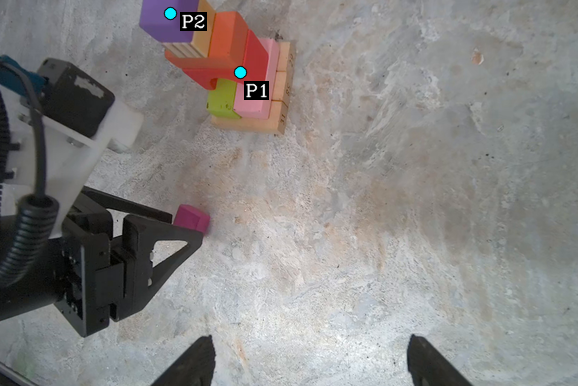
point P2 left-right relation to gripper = left
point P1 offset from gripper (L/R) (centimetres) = left: 5.0
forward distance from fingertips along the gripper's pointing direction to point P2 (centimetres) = 11.5
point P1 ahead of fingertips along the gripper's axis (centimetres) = 14.5
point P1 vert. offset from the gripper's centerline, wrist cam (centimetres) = up: 9.6
